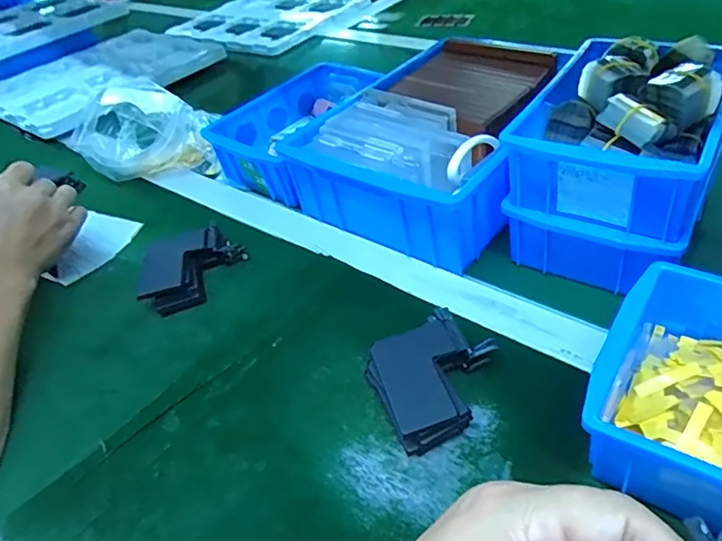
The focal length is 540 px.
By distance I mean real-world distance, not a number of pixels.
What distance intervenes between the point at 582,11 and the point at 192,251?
29.91 inches

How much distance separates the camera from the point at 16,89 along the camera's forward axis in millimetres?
976

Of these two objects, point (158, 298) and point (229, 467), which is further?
point (158, 298)

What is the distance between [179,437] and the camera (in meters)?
0.374

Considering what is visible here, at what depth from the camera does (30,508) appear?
14.09 inches

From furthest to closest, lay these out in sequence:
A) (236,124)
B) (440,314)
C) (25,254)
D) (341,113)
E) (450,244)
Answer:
(236,124) → (341,113) → (25,254) → (450,244) → (440,314)

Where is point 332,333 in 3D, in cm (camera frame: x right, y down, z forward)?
(-2.1, 4.9, 42.4)

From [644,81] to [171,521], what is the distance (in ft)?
1.414

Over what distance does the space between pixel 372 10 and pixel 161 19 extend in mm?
490

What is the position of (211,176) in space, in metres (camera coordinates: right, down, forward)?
(-0.174, -0.111, 0.647)

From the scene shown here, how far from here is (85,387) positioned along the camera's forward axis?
1.377 ft

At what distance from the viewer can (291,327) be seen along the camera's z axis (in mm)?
437

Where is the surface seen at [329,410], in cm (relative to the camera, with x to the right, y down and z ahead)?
(-2.0, 9.5, 37.2)

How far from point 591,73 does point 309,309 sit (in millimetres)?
290

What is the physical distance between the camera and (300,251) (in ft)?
1.676

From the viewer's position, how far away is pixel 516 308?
1.336 ft

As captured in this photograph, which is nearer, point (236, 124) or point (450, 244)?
point (450, 244)

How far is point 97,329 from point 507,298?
1.132 ft

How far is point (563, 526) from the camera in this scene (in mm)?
164

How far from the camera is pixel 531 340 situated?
380 millimetres

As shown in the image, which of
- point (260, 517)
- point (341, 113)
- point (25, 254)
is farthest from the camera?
point (341, 113)

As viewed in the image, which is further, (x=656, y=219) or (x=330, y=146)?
(x=330, y=146)

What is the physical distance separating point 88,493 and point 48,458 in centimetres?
4.7
